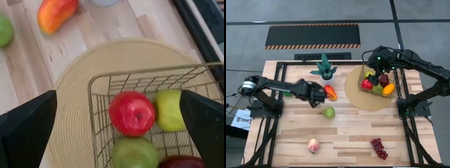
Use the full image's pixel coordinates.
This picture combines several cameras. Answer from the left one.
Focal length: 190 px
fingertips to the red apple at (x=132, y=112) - 209 millimetres
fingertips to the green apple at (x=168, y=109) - 235 millimetres
